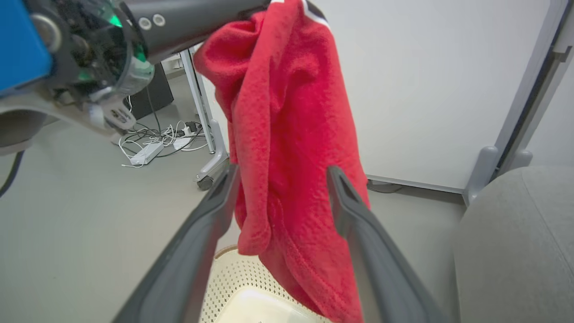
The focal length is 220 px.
Operator: From the viewpoint of this shot, is the garment seen at <292, 135> under 30 centimeters away? Return a boolean.
Robot: True
Operator: Camera distance of the spot at pixel <147, 155>?
Robot: 115.8 centimeters.
Operator: Compared to the spot at pixel <331, 87>, how much farther from the lens is the spot at pixel <455, 55>?
Robot: 37.9 centimeters.
Operator: Could you check which is nearer to the camera, the spot at pixel <511, 138> or the spot at pixel <280, 237>?
Robot: The spot at pixel <280, 237>.
